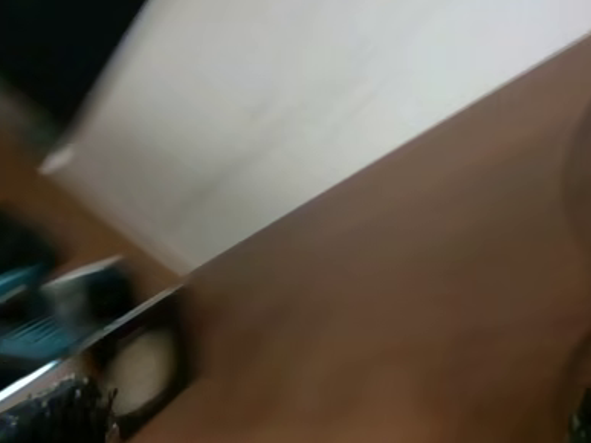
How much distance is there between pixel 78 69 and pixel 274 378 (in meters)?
0.648

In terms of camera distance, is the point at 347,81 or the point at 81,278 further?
the point at 347,81

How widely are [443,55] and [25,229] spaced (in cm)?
47.7

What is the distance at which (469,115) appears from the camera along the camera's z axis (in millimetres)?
595

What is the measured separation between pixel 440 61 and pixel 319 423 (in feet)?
1.434

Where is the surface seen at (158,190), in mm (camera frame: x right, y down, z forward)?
(-263, -61, 991)

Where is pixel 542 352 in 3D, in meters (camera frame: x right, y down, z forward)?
(0.148, 0.078, 0.283)

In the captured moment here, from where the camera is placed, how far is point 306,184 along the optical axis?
2.718 ft

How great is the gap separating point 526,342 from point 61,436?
0.282 metres

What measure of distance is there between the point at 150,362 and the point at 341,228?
1.251 feet

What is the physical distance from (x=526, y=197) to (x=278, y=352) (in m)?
0.303

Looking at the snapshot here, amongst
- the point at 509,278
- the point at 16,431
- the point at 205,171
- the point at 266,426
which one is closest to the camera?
the point at 16,431

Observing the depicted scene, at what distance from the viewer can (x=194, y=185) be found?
0.939m

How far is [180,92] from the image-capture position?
794 mm

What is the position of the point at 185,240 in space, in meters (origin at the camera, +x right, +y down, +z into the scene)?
(-0.229, 0.040, 1.077)

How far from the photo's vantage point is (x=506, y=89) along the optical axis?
22.36 inches

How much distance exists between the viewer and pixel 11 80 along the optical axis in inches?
37.47

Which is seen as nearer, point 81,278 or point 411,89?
point 81,278

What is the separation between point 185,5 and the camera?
26.75 inches

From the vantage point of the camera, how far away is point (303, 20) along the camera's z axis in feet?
2.061

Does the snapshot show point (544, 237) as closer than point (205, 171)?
Yes

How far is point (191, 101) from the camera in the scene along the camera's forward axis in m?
0.797

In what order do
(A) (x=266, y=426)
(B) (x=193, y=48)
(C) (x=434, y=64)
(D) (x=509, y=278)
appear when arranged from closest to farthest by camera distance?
1. (D) (x=509, y=278)
2. (A) (x=266, y=426)
3. (C) (x=434, y=64)
4. (B) (x=193, y=48)
